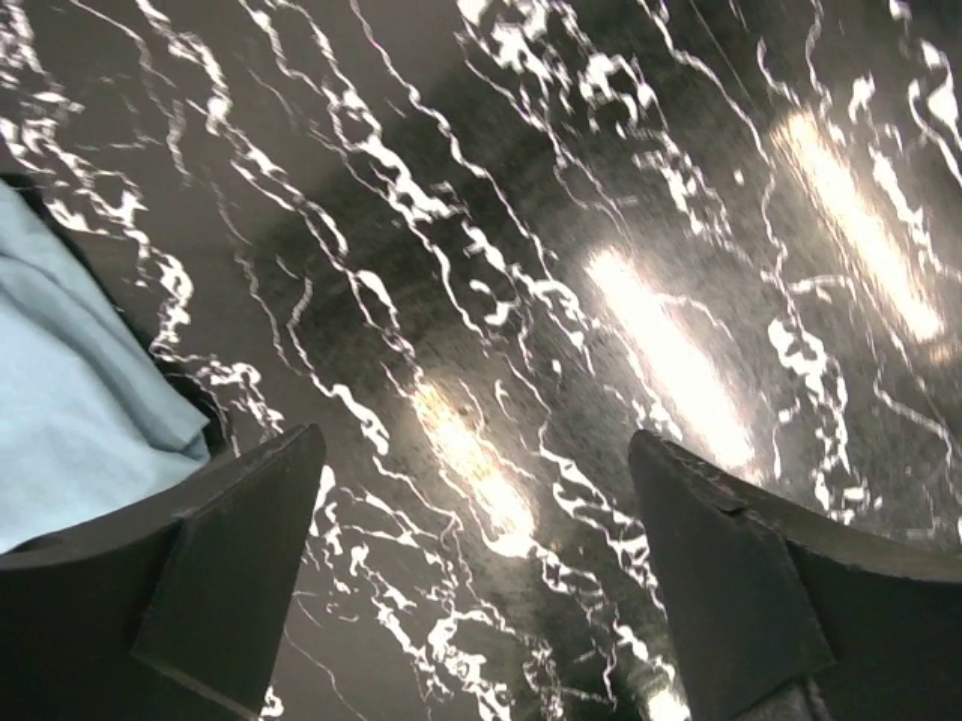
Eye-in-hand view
**In the photo, does the grey-blue cloth seen at column 98, row 436 appear to the left of the hand?**
Yes.

**Would the gripper still be short of the grey-blue cloth seen at column 98, row 436 after advancing 5cm in the direction it points?**
Yes.

